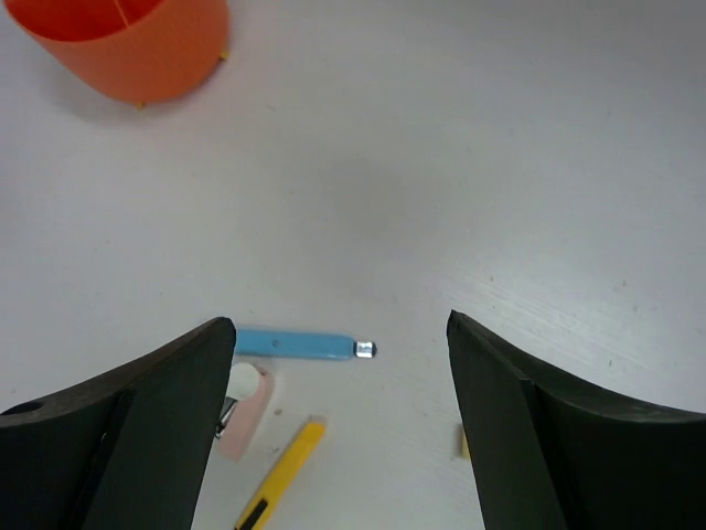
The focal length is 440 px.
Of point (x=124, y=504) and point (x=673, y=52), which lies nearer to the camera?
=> Point (x=124, y=504).
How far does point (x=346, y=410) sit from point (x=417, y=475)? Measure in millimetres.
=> 66 mm.
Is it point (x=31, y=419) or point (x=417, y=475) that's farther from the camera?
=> Point (x=417, y=475).
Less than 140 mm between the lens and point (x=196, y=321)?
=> No.
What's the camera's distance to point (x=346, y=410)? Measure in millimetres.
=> 318 mm.
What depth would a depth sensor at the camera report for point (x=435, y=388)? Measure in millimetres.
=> 315 mm.
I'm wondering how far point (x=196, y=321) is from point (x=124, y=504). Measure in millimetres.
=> 277 mm.
